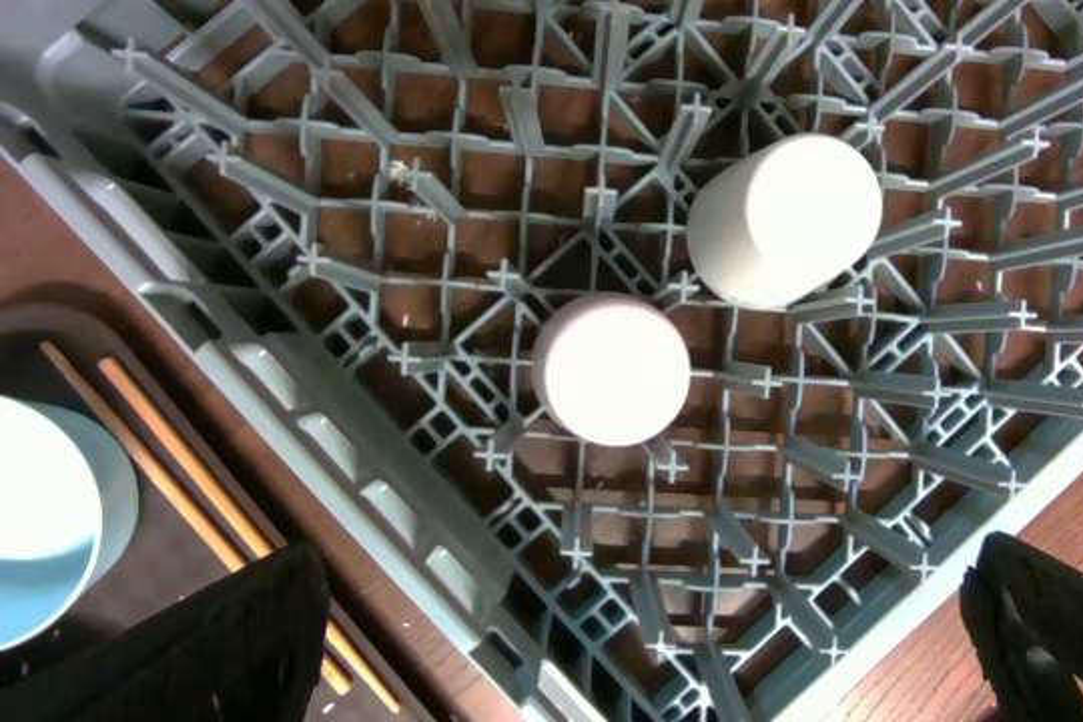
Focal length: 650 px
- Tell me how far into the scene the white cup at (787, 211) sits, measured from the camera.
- 10.2 inches
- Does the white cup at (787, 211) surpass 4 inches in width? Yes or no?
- No
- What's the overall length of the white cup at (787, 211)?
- 3.6 inches
